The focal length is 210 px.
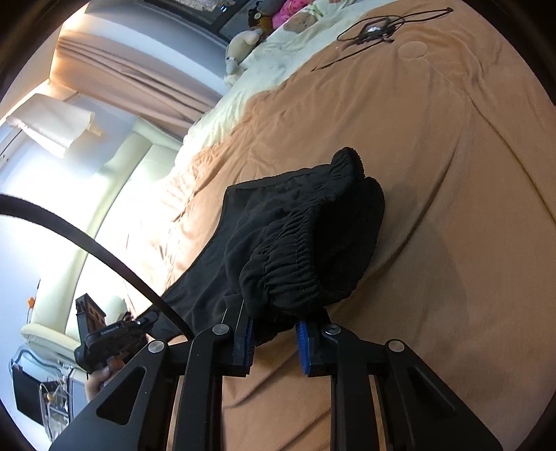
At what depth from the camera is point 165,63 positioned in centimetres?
87.9

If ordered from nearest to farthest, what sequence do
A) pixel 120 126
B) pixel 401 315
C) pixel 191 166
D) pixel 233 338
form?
pixel 233 338 < pixel 401 315 < pixel 191 166 < pixel 120 126

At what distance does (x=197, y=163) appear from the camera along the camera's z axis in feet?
2.406

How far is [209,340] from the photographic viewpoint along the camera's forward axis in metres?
0.071

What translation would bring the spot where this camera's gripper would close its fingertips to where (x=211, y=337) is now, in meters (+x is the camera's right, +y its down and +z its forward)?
(-0.026, 0.002, -0.056)

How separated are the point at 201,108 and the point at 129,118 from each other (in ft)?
1.990

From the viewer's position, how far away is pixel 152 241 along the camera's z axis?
76.5 cm

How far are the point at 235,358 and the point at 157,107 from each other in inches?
61.34

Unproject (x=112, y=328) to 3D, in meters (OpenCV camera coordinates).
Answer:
(-0.169, 0.097, 0.164)

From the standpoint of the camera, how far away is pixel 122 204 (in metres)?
1.052

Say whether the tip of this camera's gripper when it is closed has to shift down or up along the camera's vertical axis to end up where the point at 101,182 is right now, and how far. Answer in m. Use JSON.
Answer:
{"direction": "up", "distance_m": 0.353}

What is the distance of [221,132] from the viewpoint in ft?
2.124

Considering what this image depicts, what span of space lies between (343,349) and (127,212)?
4.404 feet

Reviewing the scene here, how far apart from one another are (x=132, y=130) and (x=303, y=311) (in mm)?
1723

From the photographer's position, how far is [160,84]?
3.136 feet

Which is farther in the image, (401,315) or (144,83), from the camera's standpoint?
(144,83)

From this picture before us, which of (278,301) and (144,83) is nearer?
(278,301)

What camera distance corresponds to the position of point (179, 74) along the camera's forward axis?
3.071 ft

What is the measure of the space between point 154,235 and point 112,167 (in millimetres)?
778

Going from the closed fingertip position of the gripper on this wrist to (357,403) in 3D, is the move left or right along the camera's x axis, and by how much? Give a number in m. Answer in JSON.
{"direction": "right", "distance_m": 0.021}

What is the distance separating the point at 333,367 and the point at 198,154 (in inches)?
32.15

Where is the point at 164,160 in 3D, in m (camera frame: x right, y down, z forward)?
(-0.796, -0.520, 1.356)

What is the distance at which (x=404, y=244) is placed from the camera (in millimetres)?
158

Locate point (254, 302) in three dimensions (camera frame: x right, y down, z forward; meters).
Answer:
(-0.010, 0.031, 0.096)

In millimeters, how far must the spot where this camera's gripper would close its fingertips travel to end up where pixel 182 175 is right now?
841

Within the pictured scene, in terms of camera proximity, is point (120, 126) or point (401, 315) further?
point (120, 126)

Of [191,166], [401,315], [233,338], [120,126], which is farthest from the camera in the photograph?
[120,126]
